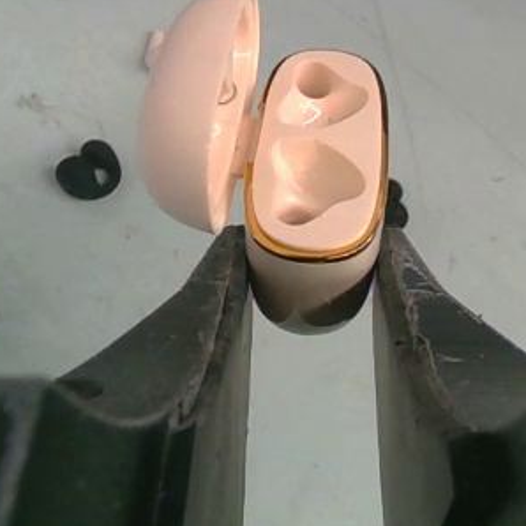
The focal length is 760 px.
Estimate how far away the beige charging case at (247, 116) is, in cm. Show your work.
True span ≈ 4.7 cm
Endpoints: (166, 33), (377, 251)
Apparent span = √((377 − 166)² + (251 − 33)²) = 303 px
Distance = focal length × true span / apparent span = 760 × 4.7 / 303 = 11.8 cm
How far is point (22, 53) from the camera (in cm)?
34.3
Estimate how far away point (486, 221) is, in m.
0.349
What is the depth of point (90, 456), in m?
0.046
